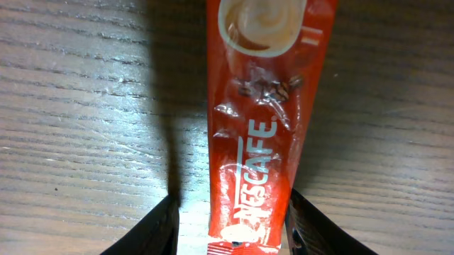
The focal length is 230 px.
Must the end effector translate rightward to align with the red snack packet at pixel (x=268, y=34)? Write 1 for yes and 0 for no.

1

